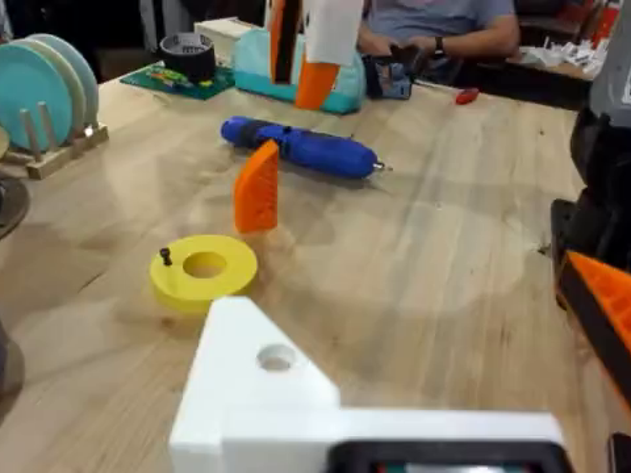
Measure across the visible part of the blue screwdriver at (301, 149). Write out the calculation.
True size ≈ 4.2 cm
Edge pixels: (299, 164), (306, 131)
Size in pixels = √((306 − 299)² + (164 − 131)²) = 34 px
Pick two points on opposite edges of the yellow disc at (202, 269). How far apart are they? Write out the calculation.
True size ≈ 9.0 cm
Edge pixels: (156, 296), (247, 244)
Size in pixels = √((247 − 156)² + (296 − 244)²) = 105 px
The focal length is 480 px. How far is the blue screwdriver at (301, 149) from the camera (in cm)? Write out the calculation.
Distance = focal length × true size ÷ size in pixels = 480 × 4.2 ÷ 34 = 59.3 cm
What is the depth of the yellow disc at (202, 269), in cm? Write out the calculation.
Distance = focal length × true size ÷ size in pixels = 480 × 9.0 ÷ 105 = 41.1 cm
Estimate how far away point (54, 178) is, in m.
0.531
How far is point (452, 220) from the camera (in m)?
0.540
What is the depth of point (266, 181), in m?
0.455
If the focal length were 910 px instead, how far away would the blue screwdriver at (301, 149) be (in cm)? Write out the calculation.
Distance = focal length × true size ÷ size in pixels = 910 × 4.2 ÷ 34 = 112.4 cm
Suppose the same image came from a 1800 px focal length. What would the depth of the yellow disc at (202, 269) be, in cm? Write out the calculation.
Distance = focal length × true size ÷ size in pixels = 1800 × 9.0 ÷ 105 = 154.3 cm
